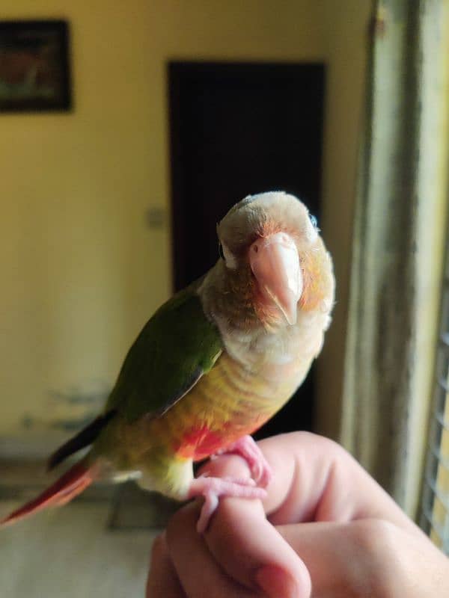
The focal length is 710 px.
**Need the closer of point x=426, y=28 and the dark doorway to the camera.**
point x=426, y=28

**Looking at this photo, what's the depth of point x=389, y=313?**
around 238cm

**Point x=254, y=410 — depth?**
around 168cm

**Range to point x=156, y=442?**
around 180cm

**Estimate the true distance between the dark doorway near x=240, y=161 and point x=156, y=442.**
around 245cm

**How far is point x=389, y=313 to point x=426, y=28?**
around 90cm

